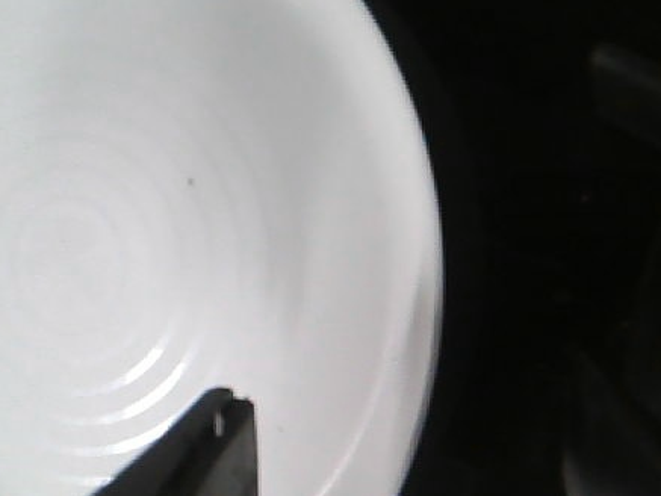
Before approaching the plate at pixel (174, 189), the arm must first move 5.2 centimeters to the left and 2.2 centimeters up.
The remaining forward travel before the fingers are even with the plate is 5.9 centimeters.
